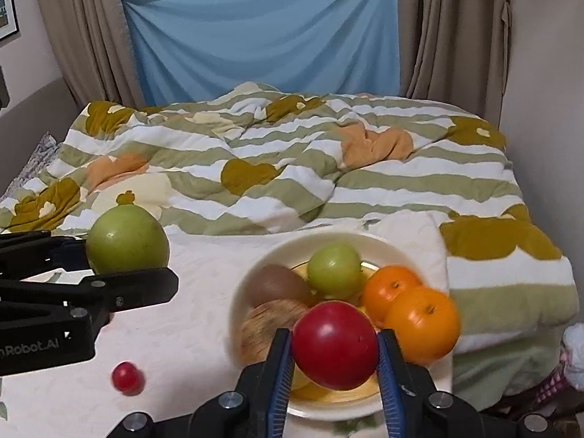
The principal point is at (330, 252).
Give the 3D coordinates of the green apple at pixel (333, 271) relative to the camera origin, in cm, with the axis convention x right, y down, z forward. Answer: (0.1, 1.0, 29.4)
